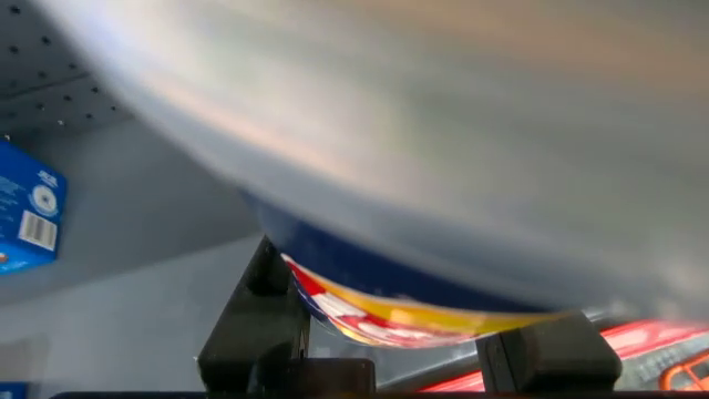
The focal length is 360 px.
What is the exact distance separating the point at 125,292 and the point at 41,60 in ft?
0.636

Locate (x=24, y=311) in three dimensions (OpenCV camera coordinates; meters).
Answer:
(-0.238, 0.081, 0.260)

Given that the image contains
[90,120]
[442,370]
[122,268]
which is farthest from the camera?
[90,120]

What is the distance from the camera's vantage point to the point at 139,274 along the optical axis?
0.870 feet

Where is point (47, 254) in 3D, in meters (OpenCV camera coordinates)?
(-0.234, 0.041, 0.273)

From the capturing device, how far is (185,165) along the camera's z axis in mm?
305

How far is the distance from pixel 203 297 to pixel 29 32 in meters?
0.231

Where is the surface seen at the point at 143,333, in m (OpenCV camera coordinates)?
(-0.145, 0.091, 0.246)

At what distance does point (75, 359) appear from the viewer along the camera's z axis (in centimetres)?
24.1

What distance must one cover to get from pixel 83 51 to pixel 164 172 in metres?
0.108

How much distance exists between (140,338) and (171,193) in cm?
11.1

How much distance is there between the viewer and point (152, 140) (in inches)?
12.60

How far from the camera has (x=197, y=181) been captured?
29.7cm

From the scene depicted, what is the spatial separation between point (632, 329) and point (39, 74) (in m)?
0.471

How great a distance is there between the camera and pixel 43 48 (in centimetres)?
27.6

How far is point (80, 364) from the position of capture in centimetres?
24.0

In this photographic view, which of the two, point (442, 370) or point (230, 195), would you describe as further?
point (230, 195)

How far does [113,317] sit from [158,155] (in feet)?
0.442

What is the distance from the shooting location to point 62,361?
9.52 inches

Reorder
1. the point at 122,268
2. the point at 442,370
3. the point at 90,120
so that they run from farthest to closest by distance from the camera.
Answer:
the point at 90,120
the point at 122,268
the point at 442,370

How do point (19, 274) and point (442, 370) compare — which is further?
point (19, 274)

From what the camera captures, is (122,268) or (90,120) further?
(90,120)

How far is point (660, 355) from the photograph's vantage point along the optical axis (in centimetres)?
23.2
